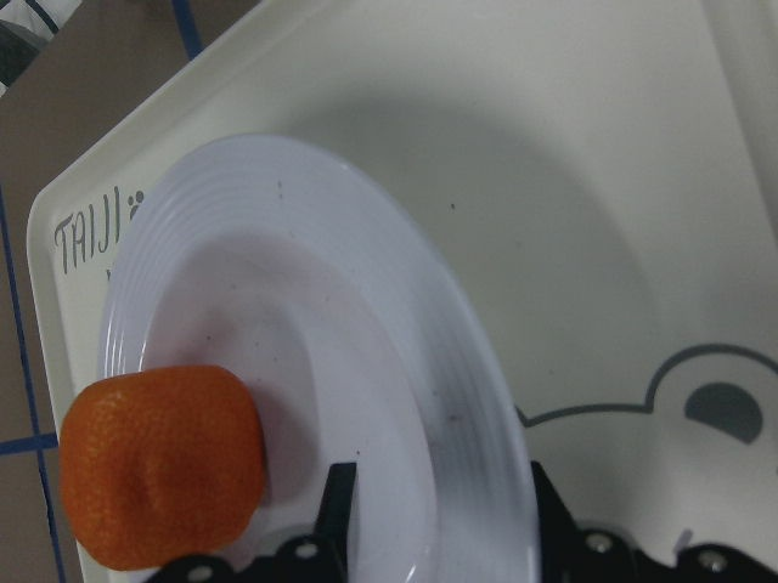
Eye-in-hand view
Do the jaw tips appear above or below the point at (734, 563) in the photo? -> above
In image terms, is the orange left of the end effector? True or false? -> true
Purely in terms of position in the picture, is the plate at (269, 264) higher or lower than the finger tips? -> higher
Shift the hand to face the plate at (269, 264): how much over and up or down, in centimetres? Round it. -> left: 5 centimetres / up: 6 centimetres
